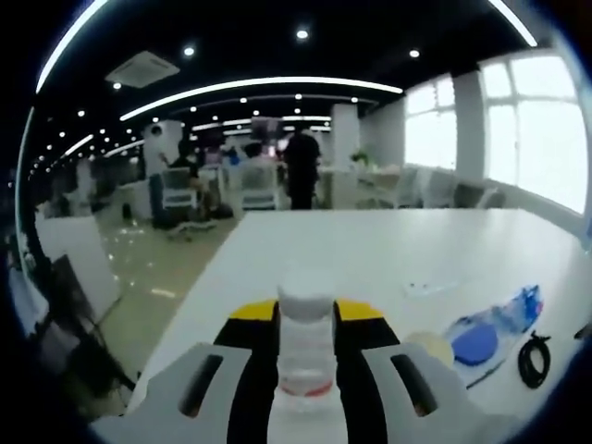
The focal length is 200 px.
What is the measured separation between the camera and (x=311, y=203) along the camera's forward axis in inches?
106.66

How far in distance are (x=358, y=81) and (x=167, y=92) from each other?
3.994 metres

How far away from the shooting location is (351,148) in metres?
5.256

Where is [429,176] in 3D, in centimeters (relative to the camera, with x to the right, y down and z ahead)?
(152.2, -49.2, 201.0)

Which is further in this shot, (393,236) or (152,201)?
(152,201)

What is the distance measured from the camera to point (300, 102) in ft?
15.678

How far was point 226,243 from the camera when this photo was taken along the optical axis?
22.54 inches

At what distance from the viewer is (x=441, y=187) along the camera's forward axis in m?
2.003

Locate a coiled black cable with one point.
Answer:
(534, 359)

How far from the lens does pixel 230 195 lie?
329.7cm

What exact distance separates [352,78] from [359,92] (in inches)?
46.29

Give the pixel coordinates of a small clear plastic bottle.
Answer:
(305,346)

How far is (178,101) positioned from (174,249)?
3737 millimetres

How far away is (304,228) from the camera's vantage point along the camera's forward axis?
695 mm

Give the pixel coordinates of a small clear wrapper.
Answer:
(430, 288)

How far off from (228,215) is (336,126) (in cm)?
381.4

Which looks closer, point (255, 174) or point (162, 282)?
point (162, 282)

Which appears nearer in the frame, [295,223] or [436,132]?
[295,223]

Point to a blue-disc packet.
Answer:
[484,339]

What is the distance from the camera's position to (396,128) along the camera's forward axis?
13.715 feet

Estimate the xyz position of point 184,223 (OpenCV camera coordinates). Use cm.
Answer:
(-181.6, 10.2, 258.1)
